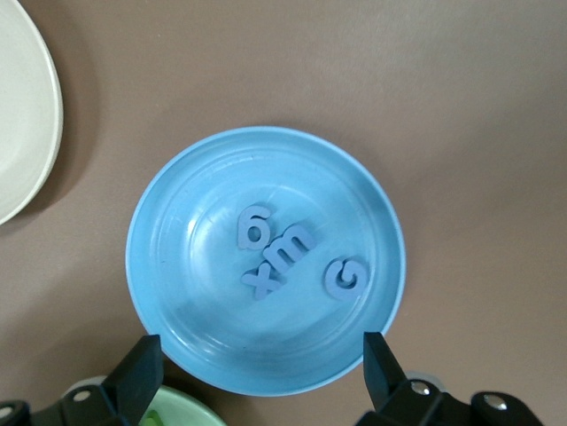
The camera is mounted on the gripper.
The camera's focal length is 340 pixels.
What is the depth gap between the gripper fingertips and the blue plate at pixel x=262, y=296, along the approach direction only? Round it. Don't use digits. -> ten centimetres
